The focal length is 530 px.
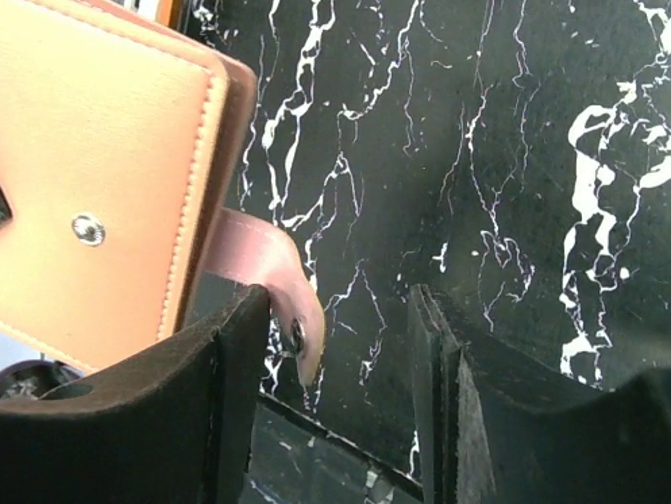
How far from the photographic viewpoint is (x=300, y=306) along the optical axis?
146mm

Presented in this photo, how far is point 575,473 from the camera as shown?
4.5 cm

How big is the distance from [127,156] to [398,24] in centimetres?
21.4

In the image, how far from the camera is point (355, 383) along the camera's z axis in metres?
0.33

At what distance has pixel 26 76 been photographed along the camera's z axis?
0.12 metres

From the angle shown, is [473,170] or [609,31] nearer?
[609,31]

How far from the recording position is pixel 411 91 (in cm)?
28.9

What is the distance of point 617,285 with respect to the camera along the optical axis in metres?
0.22

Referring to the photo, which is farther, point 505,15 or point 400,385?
point 400,385

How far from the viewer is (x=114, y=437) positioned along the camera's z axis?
62 mm

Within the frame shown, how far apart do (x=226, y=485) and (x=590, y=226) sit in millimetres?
192

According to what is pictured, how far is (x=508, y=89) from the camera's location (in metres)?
0.25

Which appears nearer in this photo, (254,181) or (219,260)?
(219,260)

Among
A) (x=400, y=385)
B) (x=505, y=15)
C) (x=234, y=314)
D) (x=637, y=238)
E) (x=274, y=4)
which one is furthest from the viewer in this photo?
(x=274, y=4)

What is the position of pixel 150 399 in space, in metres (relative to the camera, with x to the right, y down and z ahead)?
(-0.024, 0.019, 0.072)

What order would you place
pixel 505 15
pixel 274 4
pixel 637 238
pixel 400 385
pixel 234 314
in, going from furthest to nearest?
1. pixel 274 4
2. pixel 400 385
3. pixel 505 15
4. pixel 637 238
5. pixel 234 314

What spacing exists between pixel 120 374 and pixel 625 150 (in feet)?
0.71

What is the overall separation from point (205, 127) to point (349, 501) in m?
0.30

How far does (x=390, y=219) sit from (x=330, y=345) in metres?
0.09

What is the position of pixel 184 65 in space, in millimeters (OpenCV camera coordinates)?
(-31, -39, 111)

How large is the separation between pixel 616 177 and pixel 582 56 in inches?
2.23

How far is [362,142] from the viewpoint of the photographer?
0.32 metres

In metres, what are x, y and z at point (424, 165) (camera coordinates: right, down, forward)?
(0.049, -0.047, 0.287)
